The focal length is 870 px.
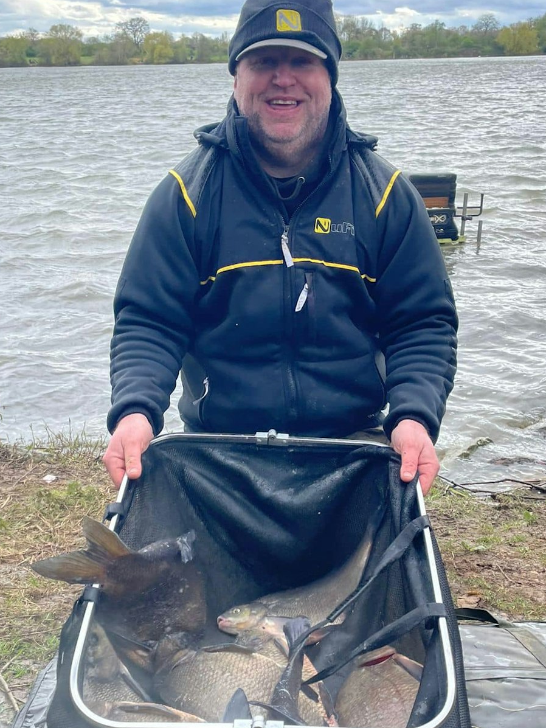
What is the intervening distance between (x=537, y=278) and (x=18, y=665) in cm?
924

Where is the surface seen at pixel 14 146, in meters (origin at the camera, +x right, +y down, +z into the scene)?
(-6.88, -5.76, 23.33)

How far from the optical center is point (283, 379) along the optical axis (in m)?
2.89

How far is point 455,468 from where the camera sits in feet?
17.8

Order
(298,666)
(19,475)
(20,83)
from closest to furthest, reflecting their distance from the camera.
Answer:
(298,666) → (19,475) → (20,83)

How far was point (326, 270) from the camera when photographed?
2.87 meters

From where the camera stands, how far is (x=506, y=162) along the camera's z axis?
19878mm

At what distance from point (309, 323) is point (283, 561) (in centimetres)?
77

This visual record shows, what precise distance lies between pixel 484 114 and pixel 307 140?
29.8 metres

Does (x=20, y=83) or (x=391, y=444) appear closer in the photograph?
(x=391, y=444)

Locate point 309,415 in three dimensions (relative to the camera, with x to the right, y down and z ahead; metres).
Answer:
(0.12, 0.17, 2.91)

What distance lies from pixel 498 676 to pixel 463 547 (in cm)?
140

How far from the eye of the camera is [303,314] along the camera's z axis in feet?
9.36

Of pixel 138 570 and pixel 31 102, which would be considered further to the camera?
pixel 31 102

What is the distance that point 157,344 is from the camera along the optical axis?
9.50ft

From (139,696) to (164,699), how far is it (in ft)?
0.49

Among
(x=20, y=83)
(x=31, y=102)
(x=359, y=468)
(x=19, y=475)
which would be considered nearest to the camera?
(x=359, y=468)

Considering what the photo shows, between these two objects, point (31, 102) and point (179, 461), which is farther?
point (31, 102)

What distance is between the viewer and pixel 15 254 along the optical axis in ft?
38.7

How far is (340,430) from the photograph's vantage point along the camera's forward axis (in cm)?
299

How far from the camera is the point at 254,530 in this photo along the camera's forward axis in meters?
2.74

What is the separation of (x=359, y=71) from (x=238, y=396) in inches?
2653

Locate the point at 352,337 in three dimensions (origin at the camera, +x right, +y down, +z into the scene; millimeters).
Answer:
(263, -86, 2912)
